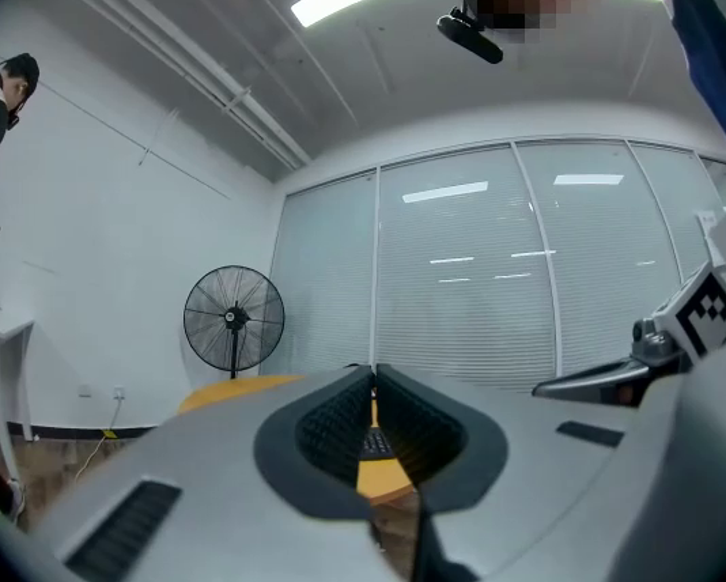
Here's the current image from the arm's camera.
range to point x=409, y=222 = 1.360 m.
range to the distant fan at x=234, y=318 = 1.406 m.
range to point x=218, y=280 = 1.439 m.
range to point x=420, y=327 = 1.207 m.
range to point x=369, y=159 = 1.624 m.
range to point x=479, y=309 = 1.074 m.
